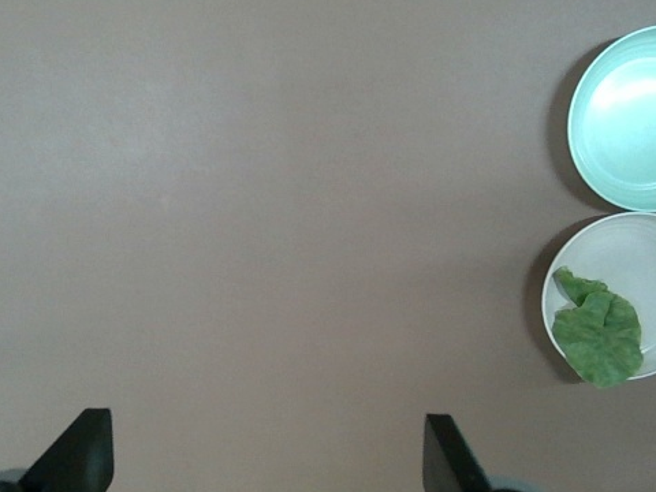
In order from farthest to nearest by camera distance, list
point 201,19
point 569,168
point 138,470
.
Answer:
point 138,470 > point 569,168 > point 201,19

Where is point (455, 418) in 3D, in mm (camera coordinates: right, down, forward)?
(156, 212, 659)

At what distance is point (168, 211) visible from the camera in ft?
1.977

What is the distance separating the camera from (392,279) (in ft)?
2.055

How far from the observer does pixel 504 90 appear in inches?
23.39

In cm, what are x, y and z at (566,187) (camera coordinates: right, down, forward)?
(27.2, -6.7, 61.6)

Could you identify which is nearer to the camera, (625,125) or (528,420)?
(625,125)

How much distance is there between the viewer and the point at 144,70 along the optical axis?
0.575m

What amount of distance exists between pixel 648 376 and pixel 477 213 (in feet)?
0.968

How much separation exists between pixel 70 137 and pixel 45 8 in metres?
0.140

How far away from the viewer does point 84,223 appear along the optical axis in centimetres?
60.1

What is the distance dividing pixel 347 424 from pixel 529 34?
497 mm

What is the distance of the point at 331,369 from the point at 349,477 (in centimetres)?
14.5

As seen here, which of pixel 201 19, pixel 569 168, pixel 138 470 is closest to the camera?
pixel 201 19

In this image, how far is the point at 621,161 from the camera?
0.605 m

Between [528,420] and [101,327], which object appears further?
[528,420]

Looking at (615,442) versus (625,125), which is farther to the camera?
(615,442)

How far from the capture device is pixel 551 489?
0.680 meters

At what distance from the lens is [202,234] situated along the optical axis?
609 mm

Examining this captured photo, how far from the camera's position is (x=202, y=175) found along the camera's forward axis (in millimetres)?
597

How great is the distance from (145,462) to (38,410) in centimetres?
14.7

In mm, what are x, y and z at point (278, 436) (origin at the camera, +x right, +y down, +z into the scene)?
(-62, 236, 655)

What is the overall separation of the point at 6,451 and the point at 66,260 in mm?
264
